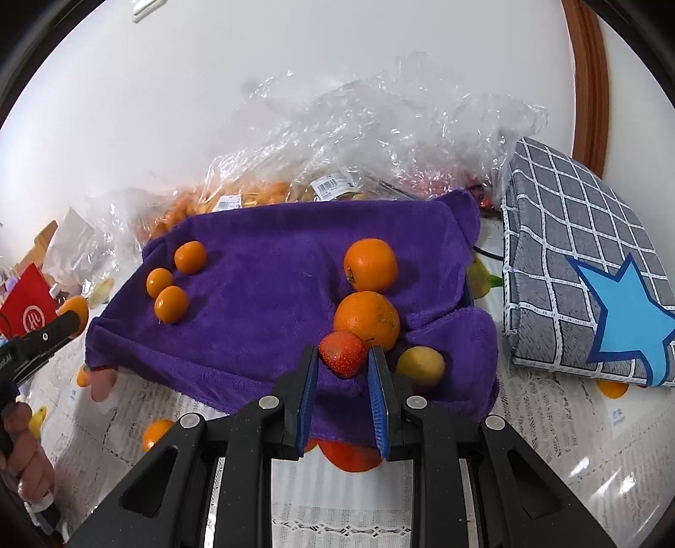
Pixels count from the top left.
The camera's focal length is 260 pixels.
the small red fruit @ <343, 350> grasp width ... 2 centimeters
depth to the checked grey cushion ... 20 centimeters
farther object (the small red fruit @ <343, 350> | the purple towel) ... the purple towel
